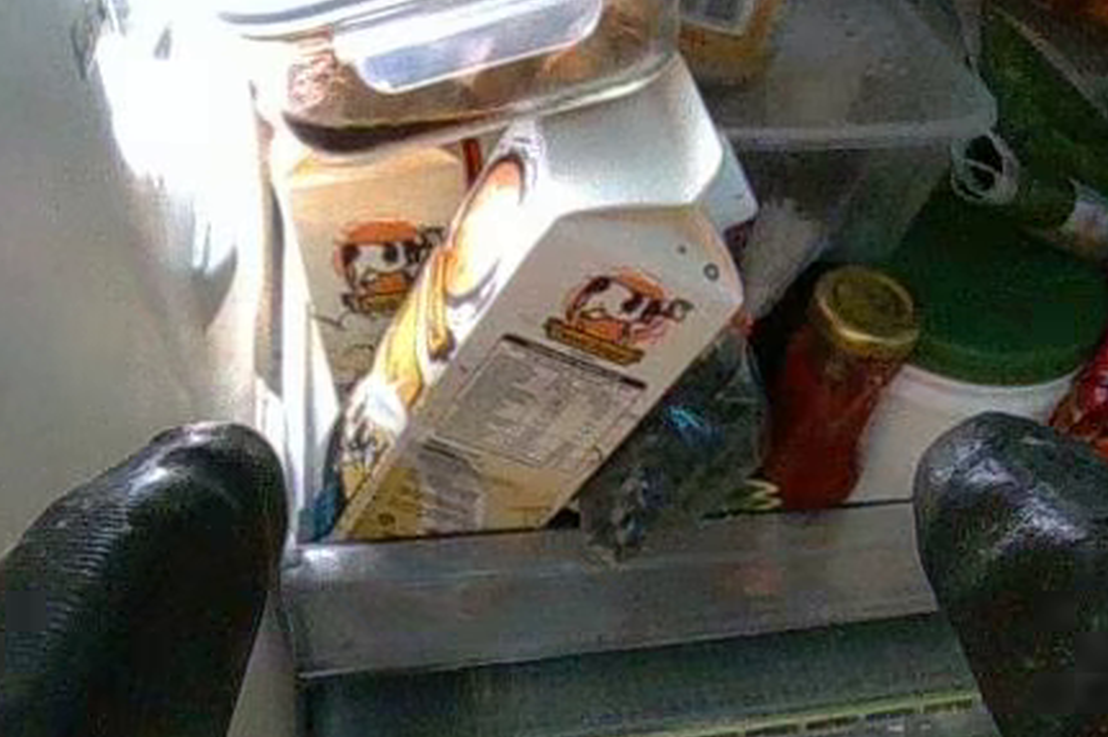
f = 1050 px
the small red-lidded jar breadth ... 0.038 m.
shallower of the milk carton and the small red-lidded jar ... The milk carton.
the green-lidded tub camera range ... 0.380 m.
